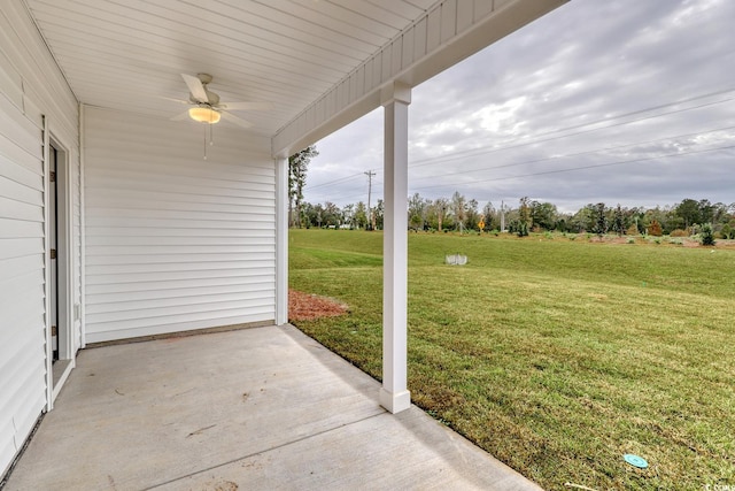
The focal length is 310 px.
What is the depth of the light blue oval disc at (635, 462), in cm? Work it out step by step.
Endpoints: (623, 456), (648, 466)
Real span ≈ 15.7 cm
Apparent span = √((648 − 623)² + (466 − 456)²) = 27 px
Depth = focal length × real span / apparent span = 310 × 15.7 / 27 = 180.3 cm
